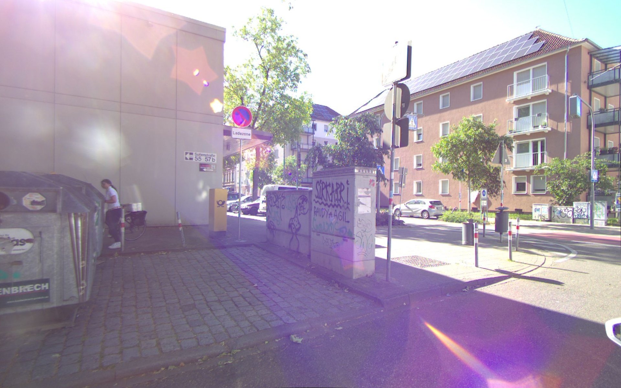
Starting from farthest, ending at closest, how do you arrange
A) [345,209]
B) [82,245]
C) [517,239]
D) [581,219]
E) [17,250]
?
1. [581,219]
2. [517,239]
3. [345,209]
4. [82,245]
5. [17,250]

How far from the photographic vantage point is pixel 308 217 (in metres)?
6.92

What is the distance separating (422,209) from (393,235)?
13.8 metres

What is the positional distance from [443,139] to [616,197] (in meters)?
10.2

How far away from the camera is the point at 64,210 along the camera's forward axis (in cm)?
337

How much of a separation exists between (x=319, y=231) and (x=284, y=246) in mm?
1781

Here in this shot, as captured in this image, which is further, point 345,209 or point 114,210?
point 114,210

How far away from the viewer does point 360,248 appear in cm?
557

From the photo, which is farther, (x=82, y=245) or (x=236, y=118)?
(x=236, y=118)

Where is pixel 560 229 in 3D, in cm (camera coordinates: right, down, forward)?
(1161, 149, 1496)

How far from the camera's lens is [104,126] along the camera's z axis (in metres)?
10.1

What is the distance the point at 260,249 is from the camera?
7.91 metres

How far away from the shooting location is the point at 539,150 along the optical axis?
80.1ft

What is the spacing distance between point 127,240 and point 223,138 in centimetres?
653

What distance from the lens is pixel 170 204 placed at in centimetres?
1108

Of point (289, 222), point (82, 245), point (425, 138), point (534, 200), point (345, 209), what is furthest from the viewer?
point (425, 138)

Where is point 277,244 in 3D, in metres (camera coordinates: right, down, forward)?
(-0.92, 1.20, 8.16)

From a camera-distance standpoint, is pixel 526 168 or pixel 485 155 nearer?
pixel 485 155

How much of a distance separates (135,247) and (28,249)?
4310 mm

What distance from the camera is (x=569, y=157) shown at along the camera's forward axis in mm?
21672

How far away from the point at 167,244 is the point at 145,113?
16.9 feet

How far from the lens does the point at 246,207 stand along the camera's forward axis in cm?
2219

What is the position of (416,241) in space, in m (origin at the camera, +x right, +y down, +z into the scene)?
(3.04, 1.28, 9.38)
